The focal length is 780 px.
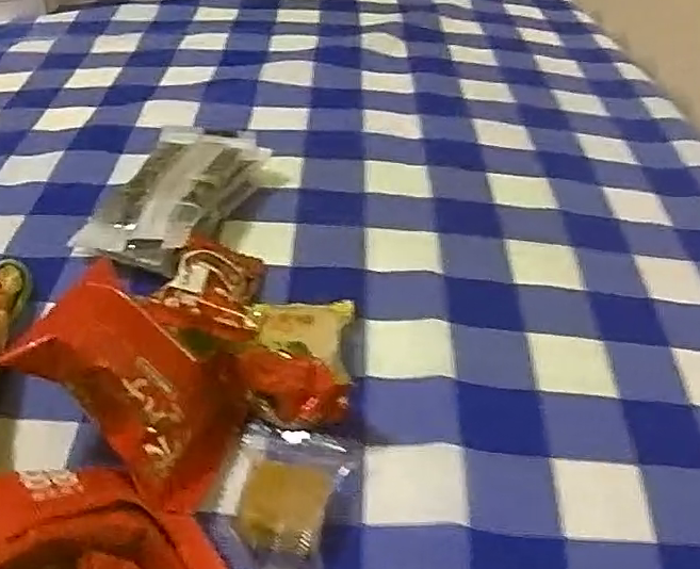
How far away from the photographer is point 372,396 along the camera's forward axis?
0.236 m

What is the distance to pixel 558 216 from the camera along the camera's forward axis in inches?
13.01

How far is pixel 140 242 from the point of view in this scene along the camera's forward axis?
0.268m

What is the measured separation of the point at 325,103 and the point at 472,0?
241mm

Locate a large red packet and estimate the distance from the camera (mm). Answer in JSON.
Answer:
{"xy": [128, 375], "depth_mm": 188}

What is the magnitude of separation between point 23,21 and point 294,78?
8.98 inches

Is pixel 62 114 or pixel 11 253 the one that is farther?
pixel 62 114

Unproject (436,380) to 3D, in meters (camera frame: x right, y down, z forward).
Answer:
(0.027, 0.029, 0.244)

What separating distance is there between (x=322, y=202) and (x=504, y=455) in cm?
14.2

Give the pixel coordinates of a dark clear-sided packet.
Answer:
(181, 189)

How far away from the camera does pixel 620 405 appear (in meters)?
0.242

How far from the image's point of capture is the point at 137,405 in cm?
18.9

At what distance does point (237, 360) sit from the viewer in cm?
21.3

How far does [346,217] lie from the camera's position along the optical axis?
317 millimetres

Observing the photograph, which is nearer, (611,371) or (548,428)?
(548,428)

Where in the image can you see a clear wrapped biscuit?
(288,503)

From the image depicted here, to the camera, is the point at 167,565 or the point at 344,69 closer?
the point at 167,565

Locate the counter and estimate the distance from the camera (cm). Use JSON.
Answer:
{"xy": [586, 237], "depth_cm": 32.0}

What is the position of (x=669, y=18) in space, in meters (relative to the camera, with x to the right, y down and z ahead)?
(0.210, -0.178, 0.469)

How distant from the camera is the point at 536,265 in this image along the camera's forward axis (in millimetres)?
300

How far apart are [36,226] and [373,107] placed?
7.24 inches
